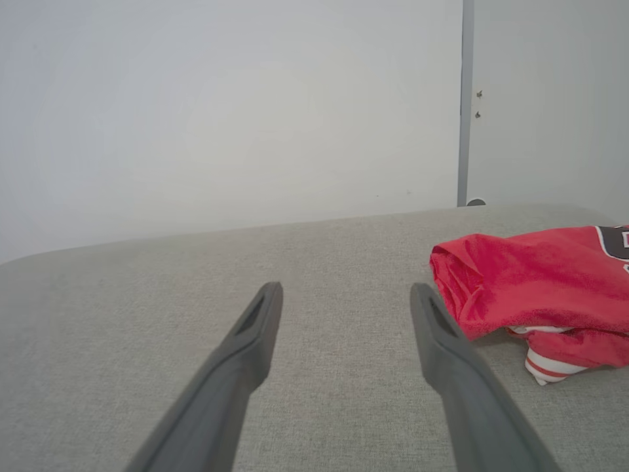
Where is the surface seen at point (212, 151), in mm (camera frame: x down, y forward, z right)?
(-174, 705, -209)

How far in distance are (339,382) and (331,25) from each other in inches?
23.12

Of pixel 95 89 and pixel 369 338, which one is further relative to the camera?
pixel 95 89

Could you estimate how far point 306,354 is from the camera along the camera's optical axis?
10.54 inches

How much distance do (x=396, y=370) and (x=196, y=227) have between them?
2.153 ft

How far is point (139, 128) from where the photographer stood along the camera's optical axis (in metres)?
0.698

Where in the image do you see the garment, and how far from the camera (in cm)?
(566, 289), 22.8 cm

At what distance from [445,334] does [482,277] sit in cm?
20.8

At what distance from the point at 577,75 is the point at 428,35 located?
0.295 meters

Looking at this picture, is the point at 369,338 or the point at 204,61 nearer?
the point at 369,338

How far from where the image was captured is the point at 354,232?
46.7cm

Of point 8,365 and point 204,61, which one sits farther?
point 204,61

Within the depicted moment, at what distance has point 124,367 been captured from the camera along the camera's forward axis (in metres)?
0.310

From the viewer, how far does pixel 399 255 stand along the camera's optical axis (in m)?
0.375

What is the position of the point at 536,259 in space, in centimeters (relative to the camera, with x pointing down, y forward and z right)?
(1.8, 24.7, 18.0)

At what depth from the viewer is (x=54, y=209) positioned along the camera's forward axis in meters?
0.805

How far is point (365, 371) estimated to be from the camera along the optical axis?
9.46 inches

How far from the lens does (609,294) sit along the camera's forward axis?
0.218 meters
